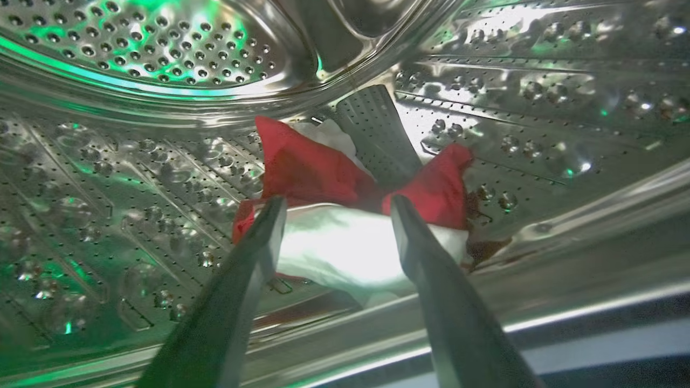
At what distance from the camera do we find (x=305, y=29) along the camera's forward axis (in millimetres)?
293

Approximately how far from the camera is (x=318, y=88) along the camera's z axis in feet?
1.091

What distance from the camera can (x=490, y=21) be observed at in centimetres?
25.6

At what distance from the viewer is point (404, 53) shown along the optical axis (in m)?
0.312

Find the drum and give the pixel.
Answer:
(135, 54)

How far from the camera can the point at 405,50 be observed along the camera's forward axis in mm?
311

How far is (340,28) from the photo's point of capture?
29.9cm

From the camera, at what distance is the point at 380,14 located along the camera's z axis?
29.9 centimetres

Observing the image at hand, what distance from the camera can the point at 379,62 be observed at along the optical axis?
0.324 m

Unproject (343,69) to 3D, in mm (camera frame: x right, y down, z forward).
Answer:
(-1, -150, 336)
